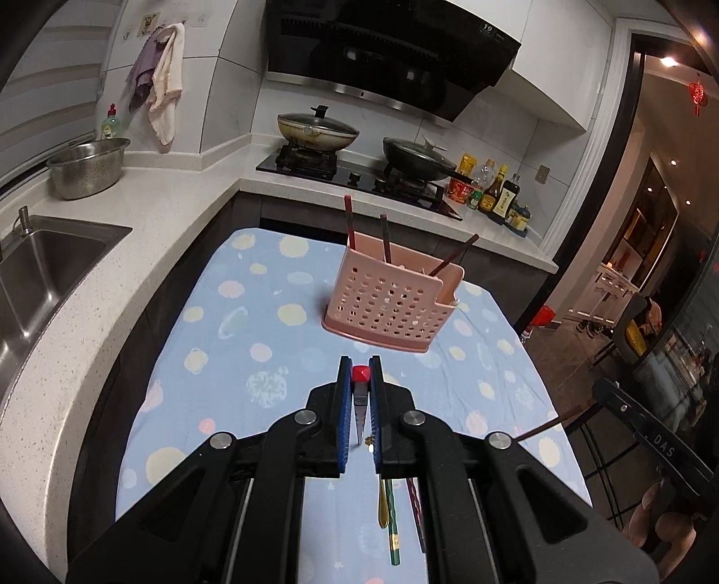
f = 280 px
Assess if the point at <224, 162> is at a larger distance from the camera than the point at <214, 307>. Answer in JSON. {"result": true}
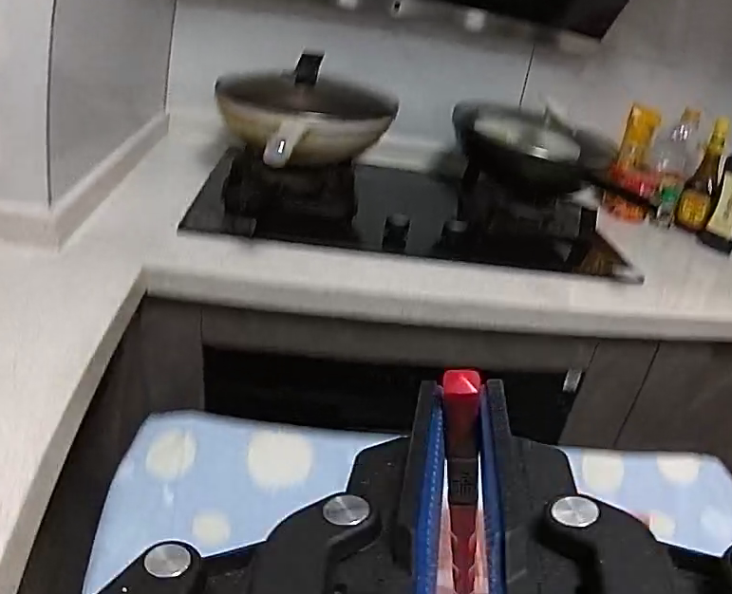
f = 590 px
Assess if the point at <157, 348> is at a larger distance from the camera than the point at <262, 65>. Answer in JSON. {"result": false}
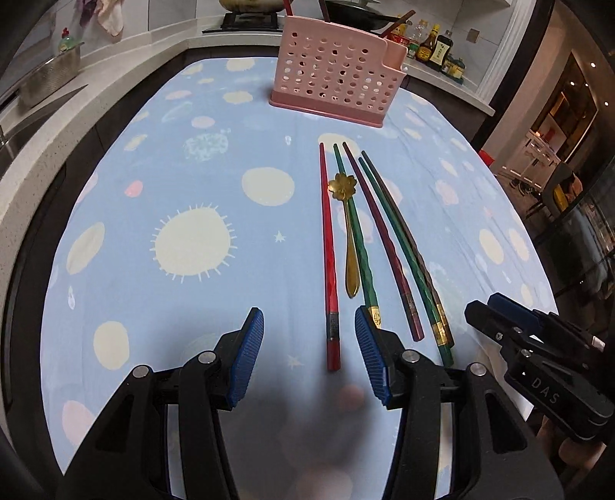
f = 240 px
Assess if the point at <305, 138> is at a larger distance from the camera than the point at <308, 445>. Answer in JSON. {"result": true}
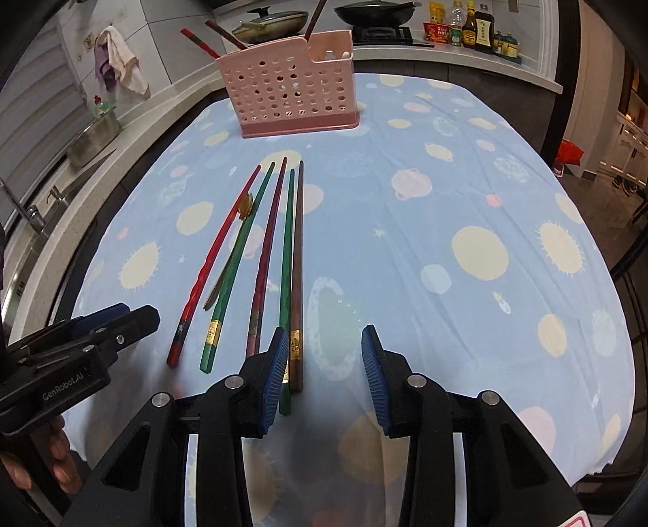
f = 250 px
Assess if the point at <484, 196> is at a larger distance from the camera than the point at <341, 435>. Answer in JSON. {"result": true}
